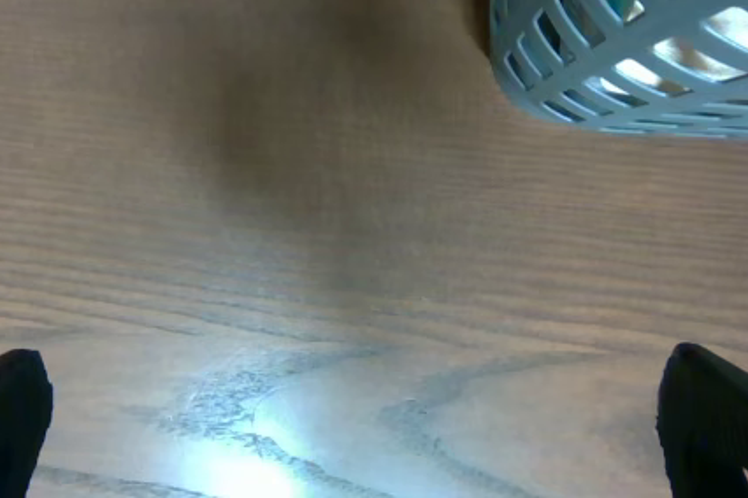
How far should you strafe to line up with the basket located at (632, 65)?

Right 99 millimeters

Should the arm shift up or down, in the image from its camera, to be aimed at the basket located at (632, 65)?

Up

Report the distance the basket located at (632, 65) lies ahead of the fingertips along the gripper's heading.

Around 105 millimeters

